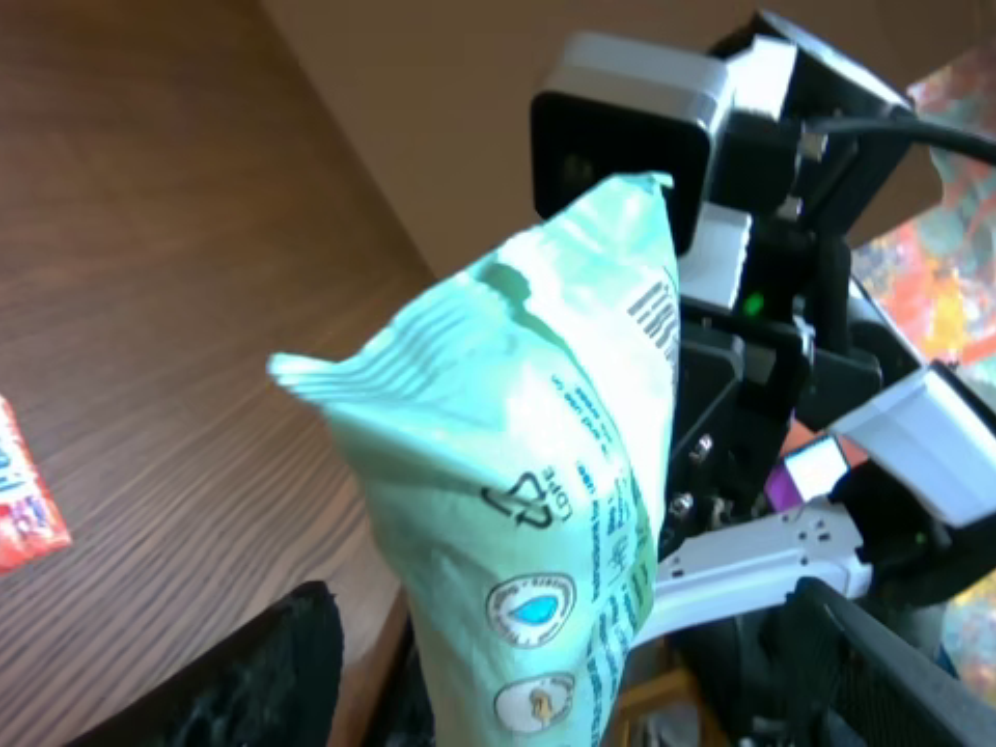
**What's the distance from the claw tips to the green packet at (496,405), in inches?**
Around 1.3 in to the green packet at (496,405).

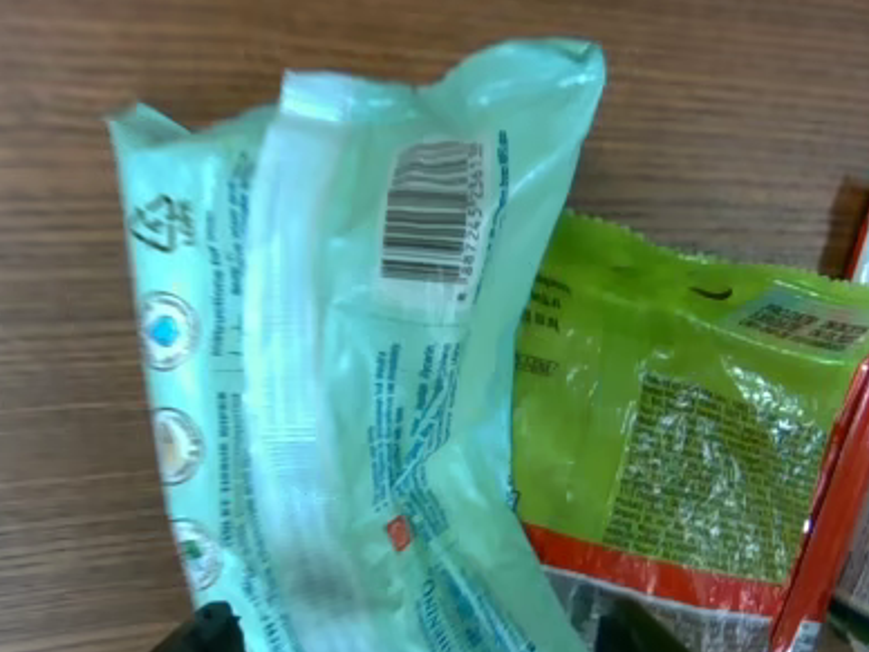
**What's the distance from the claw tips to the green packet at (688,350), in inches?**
Around 3.7 in to the green packet at (688,350).

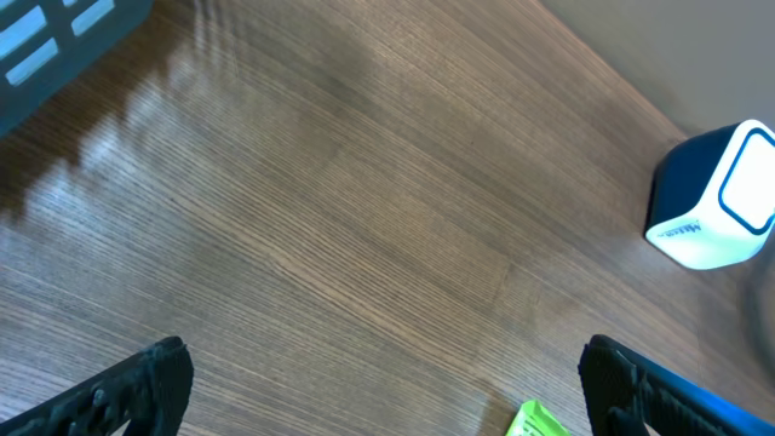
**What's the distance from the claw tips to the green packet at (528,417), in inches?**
Around 8.9 in to the green packet at (528,417).

